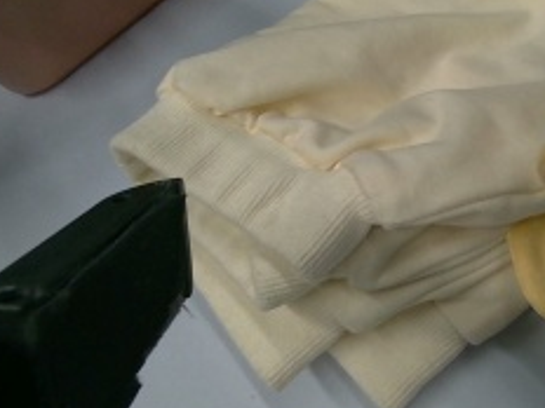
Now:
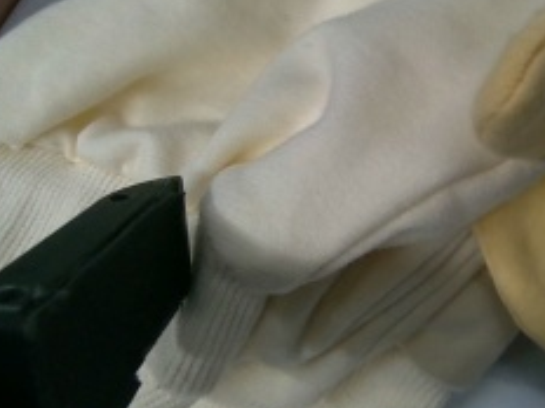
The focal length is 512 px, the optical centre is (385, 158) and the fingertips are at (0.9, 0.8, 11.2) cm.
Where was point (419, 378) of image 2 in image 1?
[447, 331]
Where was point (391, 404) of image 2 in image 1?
[423, 346]
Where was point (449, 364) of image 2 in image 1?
[472, 323]
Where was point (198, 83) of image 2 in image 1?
[336, 105]
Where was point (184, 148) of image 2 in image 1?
[330, 136]
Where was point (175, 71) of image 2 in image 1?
[324, 94]
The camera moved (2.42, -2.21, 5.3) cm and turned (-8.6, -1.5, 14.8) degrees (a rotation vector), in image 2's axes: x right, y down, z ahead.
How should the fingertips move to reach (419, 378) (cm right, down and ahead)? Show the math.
Match in image 1: (447, 331)
Lens distortion: small
Without the rotation = (447, 331) rotated by (8.6, 1.5, -14.8) degrees = (489, 228)
Parallax in y = 228 − 378 = -150 px
Pixels from centre = 228 − 158 = 70 px
Depth = (focal length × move down − pixels from centre × move ahead) / parallax = (512 × (-2.21) − 70 × 5.3) / (-150) = (-1131.52 − 371) / (-150) = -1502.52 / (-150) = 10.0 cm
Right of the camera = (x − centre x) × depth / focal length = (419 − 385) × 10.0 / 512 = 0.7 cm
Down from the camera = (y − centre y) × depth / focal length = (378 − 158) × 10.0 / 512 = 4.3 cm
From the fingertips = (right, down, depth) − fingertips = (0.7, 4.3, 10.0) − (0.9, 0.8, 11.2) = (-0.2, 3.5, -1.2) cm
Between the fingers? no
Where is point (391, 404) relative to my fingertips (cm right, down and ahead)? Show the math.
Match in image 1: (423, 346)
Lens distortion: small
Without the rotation = (423, 346) rotated by (8.6, 1.5, -14.8) degrees = (470, 247)
Parallax in y = 247 − 404 = -157 px
Pixels from centre = 247 − 158 = 89 px
Depth = (focal length × move down − pixels from centre × move ahead) / parallax = (512 × (-2.21) − 89 × 5.3) / (-157) = (-1131.52 − 471.7) / (-157) = -1603.22 / (-157) = 10.2 cm
Right of the camera = (x − centre x) × depth / focal length = (391 − 385) × 10.2 / 512 = 0.1 cm
Down from the camera = (y − centre y) × depth / focal length = (404 − 158) × 10.2 / 512 = 4.9 cm
From the fingertips = (right, down, depth) − fingertips = (0.1, 4.9, 10.2) − (0.9, 0.8, 11.2) = (-0.8, 4.1, -1.0) cm
Between the fingers? no
